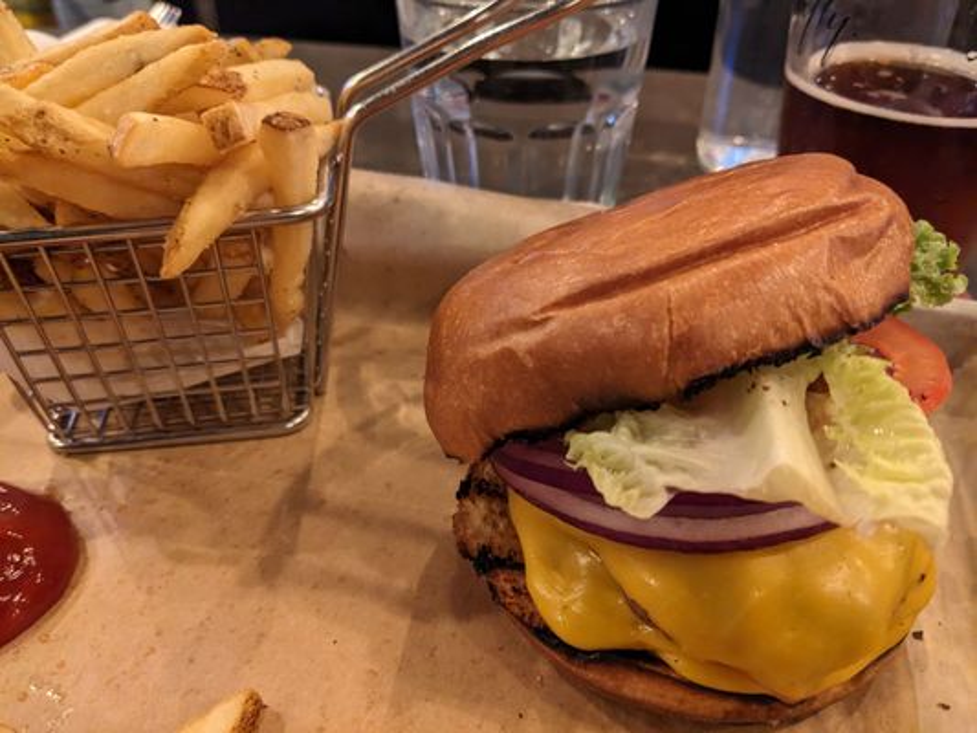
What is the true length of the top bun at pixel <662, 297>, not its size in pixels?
about 11.5 centimeters
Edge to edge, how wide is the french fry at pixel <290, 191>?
about 1.1 centimeters
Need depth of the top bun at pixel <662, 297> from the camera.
about 30.2 centimeters
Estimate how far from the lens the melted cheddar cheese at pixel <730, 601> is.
about 31.3 centimeters
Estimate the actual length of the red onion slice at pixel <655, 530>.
about 7.7 centimeters
